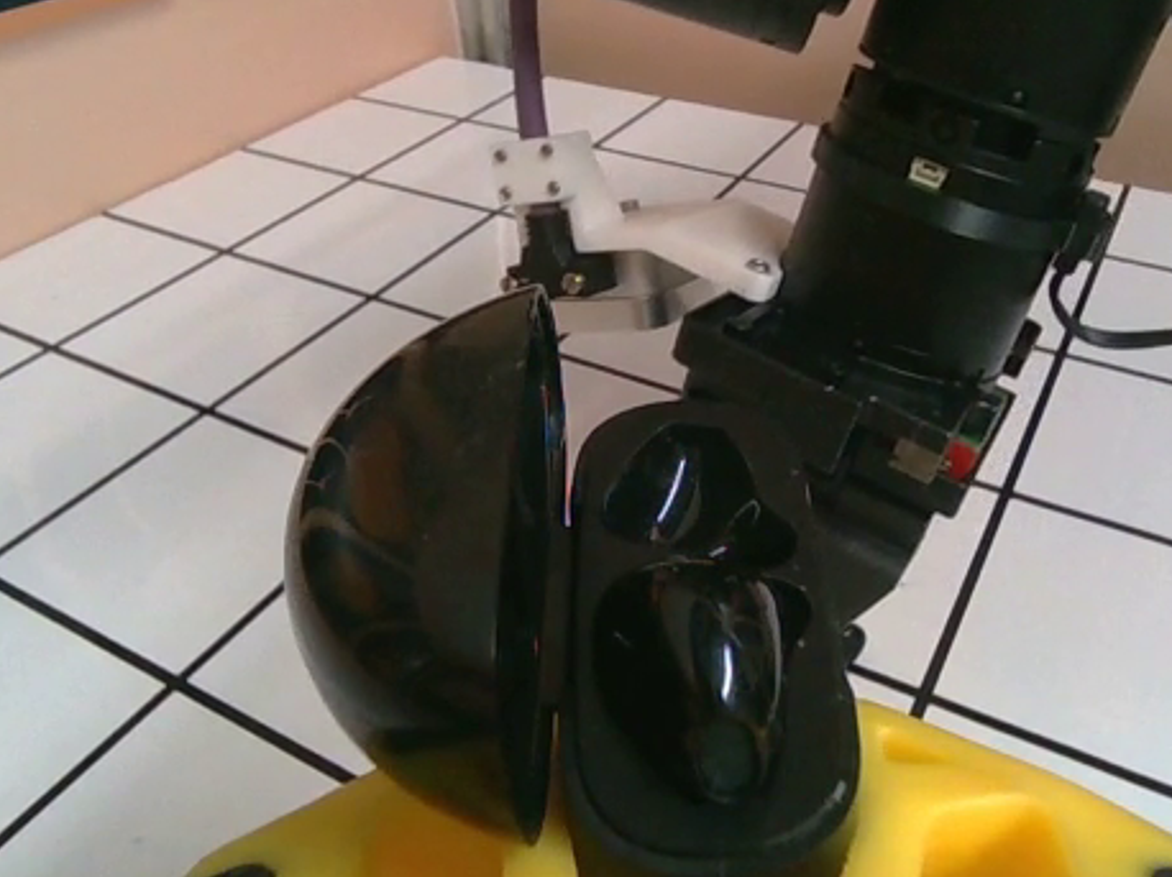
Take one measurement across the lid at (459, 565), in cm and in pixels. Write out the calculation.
Actual size ≈ 2.0 cm
Edge pixels: (287, 565), (564, 565)
Size in pixels = 564 - 287 = 277 px
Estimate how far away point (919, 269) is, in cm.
20.7
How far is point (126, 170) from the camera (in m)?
0.566
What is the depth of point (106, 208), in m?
0.562
